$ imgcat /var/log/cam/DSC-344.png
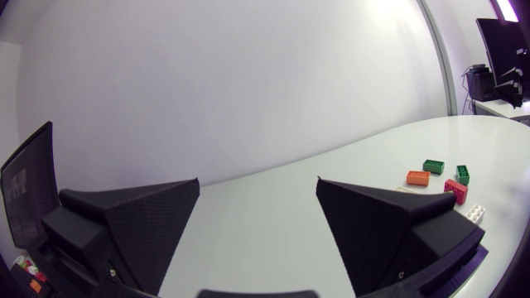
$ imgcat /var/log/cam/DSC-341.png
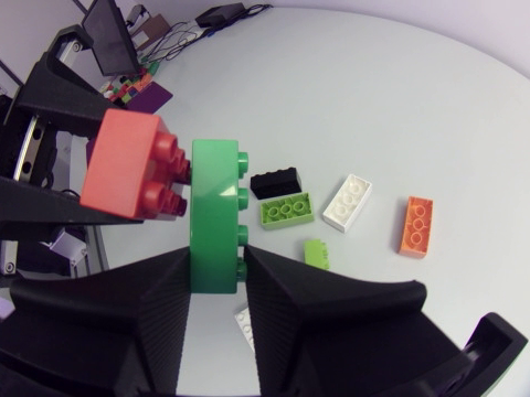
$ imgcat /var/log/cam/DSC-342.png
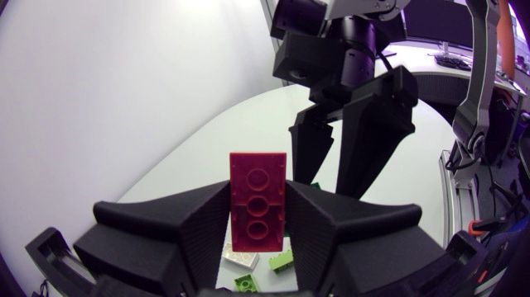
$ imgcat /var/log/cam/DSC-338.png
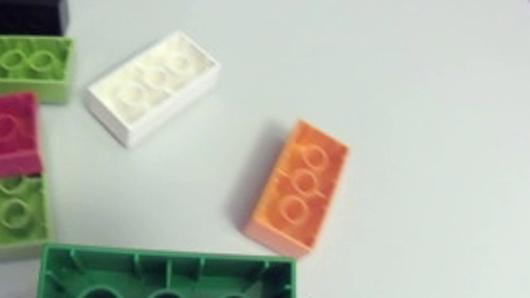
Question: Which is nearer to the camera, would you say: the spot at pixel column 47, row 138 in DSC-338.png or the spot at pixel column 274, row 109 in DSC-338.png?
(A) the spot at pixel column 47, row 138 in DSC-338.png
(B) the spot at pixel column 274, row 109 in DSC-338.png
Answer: (A)

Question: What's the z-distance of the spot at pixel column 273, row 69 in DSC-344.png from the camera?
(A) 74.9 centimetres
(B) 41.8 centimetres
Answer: (A)

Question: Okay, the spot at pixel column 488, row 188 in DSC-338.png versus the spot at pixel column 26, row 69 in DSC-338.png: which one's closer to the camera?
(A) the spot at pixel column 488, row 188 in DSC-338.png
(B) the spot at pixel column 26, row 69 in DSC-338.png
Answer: (B)

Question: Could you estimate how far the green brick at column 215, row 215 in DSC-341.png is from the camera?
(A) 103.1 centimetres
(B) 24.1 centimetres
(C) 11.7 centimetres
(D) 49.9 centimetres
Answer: (C)

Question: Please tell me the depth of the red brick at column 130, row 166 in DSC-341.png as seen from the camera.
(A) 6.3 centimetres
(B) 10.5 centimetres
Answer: (A)

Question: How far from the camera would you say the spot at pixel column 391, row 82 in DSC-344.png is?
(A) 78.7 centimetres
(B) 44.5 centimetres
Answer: (A)

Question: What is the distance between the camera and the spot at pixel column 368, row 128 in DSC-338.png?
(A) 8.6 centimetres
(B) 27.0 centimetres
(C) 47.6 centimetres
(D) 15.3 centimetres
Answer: (B)

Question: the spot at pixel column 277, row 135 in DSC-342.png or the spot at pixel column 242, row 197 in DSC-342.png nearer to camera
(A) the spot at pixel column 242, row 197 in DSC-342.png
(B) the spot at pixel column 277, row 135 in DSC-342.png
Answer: (A)

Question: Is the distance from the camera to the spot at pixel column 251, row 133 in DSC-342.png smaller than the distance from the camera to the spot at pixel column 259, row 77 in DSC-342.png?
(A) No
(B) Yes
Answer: (B)

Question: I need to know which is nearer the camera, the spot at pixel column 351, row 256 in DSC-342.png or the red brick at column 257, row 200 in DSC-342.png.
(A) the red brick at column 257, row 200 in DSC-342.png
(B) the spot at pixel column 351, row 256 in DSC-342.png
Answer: (B)

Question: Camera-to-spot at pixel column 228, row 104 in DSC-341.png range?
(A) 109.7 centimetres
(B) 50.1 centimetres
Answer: (B)

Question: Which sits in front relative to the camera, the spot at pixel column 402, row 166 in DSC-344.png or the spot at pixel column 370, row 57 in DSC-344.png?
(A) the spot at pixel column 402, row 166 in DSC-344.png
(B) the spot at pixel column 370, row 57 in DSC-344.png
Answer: (A)

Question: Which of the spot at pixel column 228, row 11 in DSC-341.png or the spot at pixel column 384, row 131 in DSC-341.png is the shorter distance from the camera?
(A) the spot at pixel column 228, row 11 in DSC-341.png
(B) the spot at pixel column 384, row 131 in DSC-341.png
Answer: (B)

